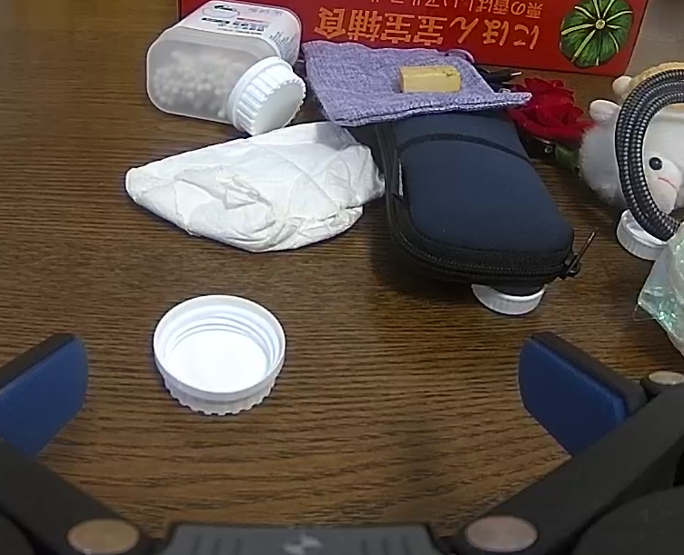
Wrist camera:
From where this photo was taken, how far away is pixel (259, 416) (millimetres)? Use a full sentence. Answer: The depth of pixel (259, 416) is 212 millimetres.
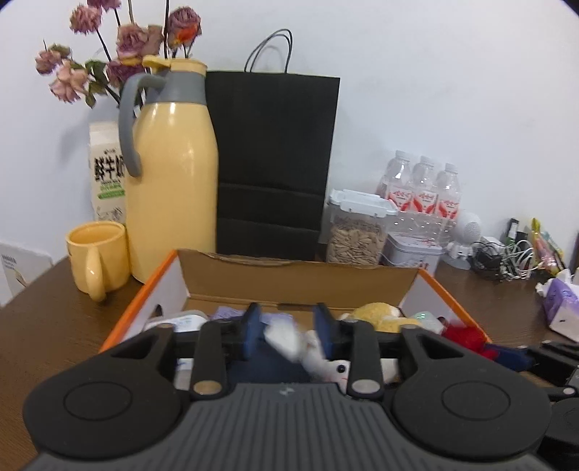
From where this photo was taken, how far away is pixel (275, 49) (millimetres)? Use a full sentence. Answer: The depth of pixel (275, 49) is 455 millimetres.
